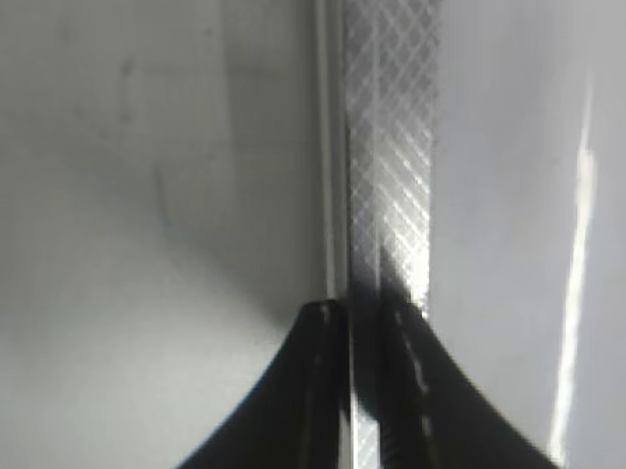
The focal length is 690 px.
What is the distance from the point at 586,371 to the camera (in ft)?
0.493

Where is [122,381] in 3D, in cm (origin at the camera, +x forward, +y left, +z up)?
(12.6, 3.4, -2.6)

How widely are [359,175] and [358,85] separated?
15mm

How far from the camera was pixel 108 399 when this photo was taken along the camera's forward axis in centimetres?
12.7

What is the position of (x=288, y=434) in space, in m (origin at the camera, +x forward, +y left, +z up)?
(0.082, 0.003, -0.023)

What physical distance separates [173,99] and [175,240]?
0.079ft

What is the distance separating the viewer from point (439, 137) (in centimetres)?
11.7

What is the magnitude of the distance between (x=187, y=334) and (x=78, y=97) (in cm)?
4.5

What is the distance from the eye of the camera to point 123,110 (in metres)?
0.106

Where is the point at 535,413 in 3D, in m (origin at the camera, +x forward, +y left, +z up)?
(0.152, -0.048, -0.038)

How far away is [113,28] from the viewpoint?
102 mm

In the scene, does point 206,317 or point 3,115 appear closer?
point 3,115

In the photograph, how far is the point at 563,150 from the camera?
12.6 centimetres

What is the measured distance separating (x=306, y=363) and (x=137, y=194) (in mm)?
39

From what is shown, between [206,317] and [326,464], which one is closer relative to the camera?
[326,464]

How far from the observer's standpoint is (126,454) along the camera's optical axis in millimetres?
133

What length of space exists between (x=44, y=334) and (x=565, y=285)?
0.098m

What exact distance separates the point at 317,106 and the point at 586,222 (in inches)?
2.39

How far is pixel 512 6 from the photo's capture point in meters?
0.111

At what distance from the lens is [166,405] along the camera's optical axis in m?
0.130

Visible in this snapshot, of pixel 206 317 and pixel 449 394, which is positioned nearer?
pixel 449 394
